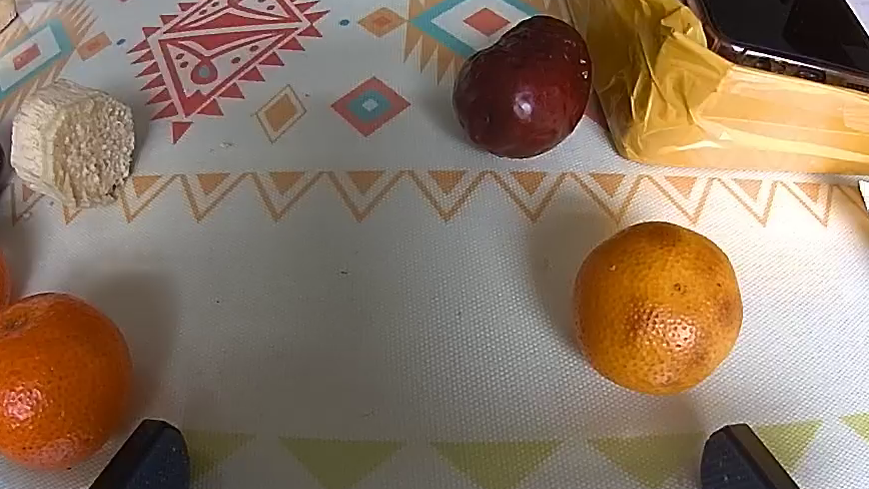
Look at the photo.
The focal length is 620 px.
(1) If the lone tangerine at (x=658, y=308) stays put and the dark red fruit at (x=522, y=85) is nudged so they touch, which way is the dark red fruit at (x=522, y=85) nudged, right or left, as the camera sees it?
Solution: right
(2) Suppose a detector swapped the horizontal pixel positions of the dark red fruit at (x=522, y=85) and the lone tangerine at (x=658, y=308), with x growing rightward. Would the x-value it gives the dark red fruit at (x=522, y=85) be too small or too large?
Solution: too large
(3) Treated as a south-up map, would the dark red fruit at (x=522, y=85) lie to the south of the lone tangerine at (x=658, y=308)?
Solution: yes
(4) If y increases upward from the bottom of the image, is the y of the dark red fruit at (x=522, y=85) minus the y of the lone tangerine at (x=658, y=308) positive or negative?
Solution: positive
